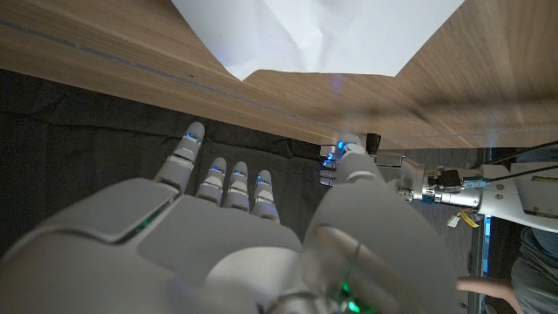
* **lens-to-point at (x=137, y=57) distance:** 28.5 centimeters.
* **lens-to-paper located at (x=323, y=35) distance:** 19.3 centimeters.
* **lens-to-point at (x=429, y=215) distance:** 170.7 centimeters.
